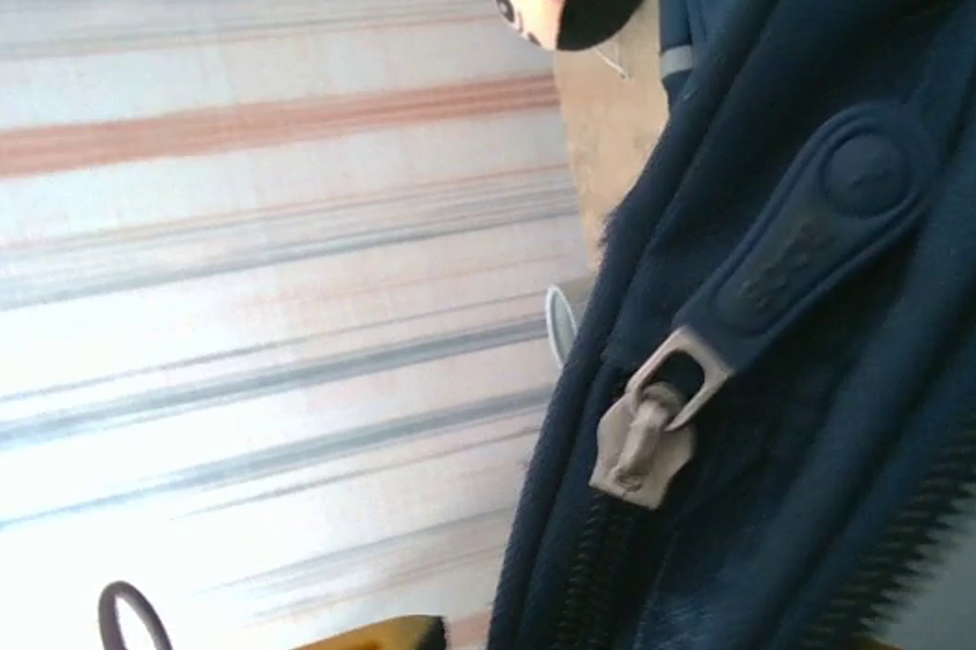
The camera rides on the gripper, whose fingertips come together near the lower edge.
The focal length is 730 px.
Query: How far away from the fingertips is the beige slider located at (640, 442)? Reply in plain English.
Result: Right now, the beige slider located at (640, 442) is 3.1 cm from the gripper tips.
